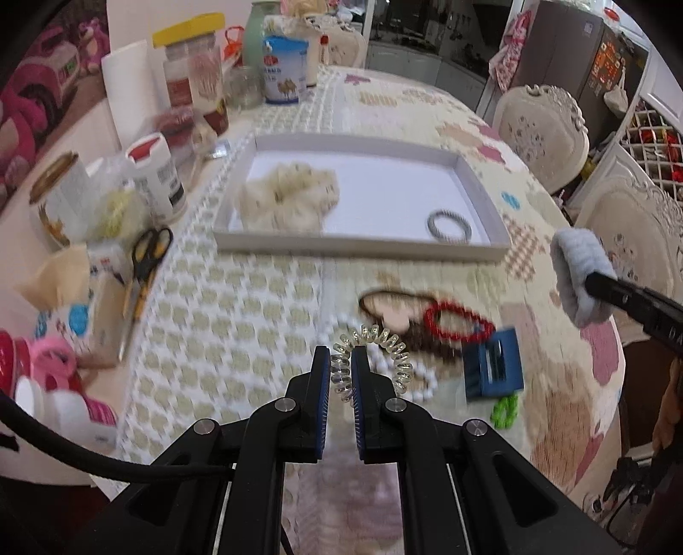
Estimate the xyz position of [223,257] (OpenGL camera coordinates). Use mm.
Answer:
(-123, 31, -254)

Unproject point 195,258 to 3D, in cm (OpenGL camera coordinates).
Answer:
(-15.4, 3.0, -24.6)

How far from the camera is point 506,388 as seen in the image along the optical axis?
0.605ft

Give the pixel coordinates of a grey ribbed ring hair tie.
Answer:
[448, 224]

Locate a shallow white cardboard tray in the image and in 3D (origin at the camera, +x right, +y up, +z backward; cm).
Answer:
(354, 246), at (1.2, 3.9, -25.6)

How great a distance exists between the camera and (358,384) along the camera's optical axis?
90 mm

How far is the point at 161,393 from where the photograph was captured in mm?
176

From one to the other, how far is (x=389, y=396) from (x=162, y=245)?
0.978 feet

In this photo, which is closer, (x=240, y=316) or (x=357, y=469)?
(x=357, y=469)

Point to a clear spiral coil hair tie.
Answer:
(384,345)

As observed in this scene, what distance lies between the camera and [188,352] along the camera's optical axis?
0.20 m

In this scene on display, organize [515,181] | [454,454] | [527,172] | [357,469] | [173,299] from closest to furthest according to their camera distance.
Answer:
[454,454]
[357,469]
[173,299]
[515,181]
[527,172]

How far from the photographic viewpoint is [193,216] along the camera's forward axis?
0.28 metres

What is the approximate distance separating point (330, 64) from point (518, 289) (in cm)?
153.9

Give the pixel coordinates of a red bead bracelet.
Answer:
[457,325]

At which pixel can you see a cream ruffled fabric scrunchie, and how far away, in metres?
(290, 196), 0.263 metres

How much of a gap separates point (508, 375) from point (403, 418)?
18.0 centimetres

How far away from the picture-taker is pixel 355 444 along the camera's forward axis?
0.585 feet

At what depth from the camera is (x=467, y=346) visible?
0.21 metres

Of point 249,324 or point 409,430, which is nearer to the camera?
point 409,430

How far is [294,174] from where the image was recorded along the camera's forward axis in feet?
0.91

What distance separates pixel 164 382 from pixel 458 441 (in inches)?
8.98
